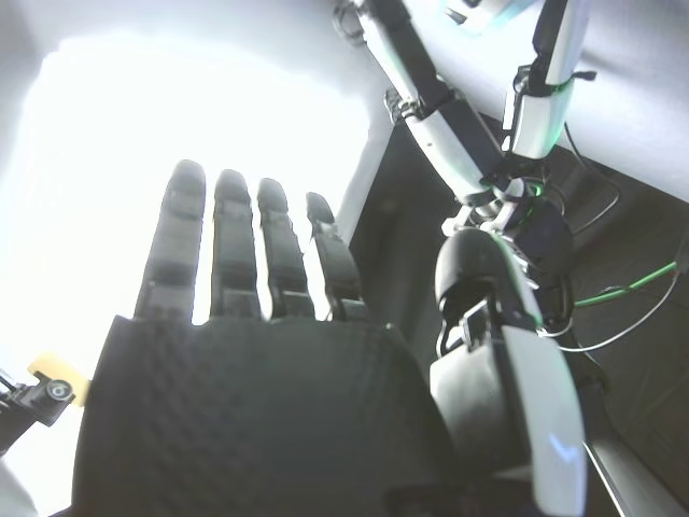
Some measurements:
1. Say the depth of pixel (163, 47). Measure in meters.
0.314 meters from the camera.
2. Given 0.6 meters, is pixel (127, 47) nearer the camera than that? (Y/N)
Y
